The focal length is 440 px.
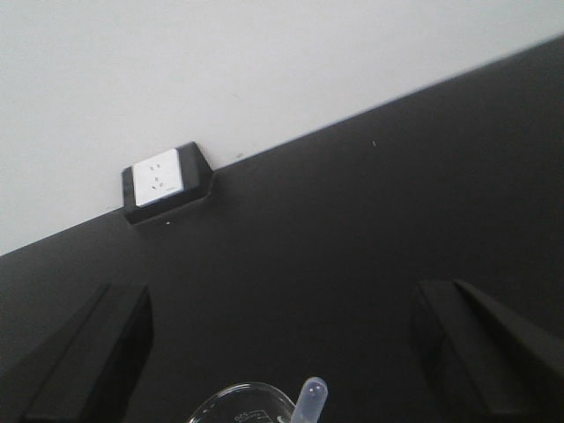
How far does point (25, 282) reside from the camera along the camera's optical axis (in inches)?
28.00

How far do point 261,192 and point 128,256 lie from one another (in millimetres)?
217

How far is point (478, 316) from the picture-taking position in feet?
0.32

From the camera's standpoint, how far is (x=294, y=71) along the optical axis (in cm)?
68.8

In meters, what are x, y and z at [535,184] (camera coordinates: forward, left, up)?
(0.425, -0.246, 0.014)

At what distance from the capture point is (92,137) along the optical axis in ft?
2.41

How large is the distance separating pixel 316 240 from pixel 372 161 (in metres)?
0.15

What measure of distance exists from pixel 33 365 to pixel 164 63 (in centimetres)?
65.4

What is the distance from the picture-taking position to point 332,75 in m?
0.69

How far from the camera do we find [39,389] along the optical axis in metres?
0.08

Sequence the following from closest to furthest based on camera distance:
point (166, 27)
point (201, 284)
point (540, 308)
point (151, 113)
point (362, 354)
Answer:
1. point (540, 308)
2. point (362, 354)
3. point (201, 284)
4. point (166, 27)
5. point (151, 113)

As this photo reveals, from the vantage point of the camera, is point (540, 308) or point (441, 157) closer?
point (540, 308)

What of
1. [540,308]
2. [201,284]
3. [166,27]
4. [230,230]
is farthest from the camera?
[166,27]

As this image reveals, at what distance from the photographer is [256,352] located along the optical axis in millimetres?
398

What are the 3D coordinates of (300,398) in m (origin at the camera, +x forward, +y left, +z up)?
(0.218, -0.009, -0.100)

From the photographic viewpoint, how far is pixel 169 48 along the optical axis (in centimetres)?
66.5

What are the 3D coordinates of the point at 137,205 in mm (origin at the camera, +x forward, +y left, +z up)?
(717, 238, -11)

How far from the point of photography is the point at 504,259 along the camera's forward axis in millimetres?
368

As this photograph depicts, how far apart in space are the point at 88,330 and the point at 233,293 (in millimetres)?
393

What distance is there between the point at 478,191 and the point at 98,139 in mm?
596

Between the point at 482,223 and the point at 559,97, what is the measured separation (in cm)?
23.8

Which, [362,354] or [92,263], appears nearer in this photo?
[362,354]

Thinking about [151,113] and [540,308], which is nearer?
[540,308]
